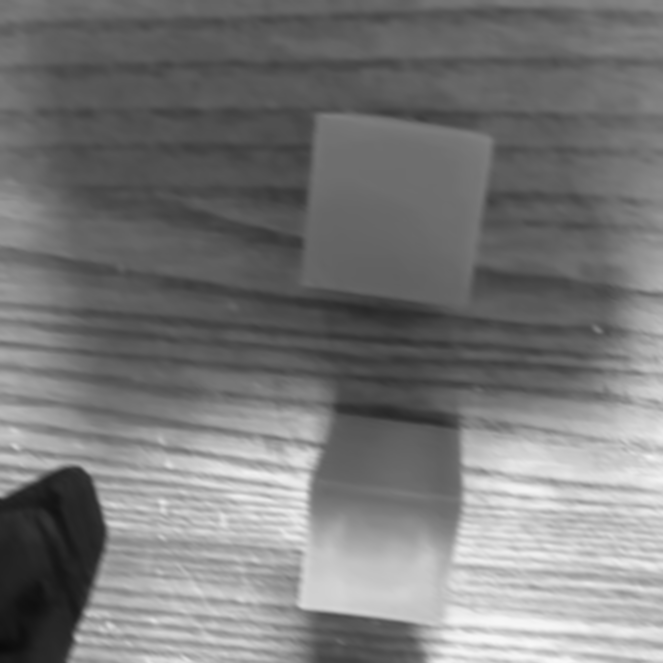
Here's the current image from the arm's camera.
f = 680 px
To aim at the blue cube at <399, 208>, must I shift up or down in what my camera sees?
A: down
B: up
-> B
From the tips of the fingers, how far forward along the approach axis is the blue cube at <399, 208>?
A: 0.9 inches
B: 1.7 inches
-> A
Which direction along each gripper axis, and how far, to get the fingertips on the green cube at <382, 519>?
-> left 0.3 inches, down 0.5 inches, forward 0.4 inches
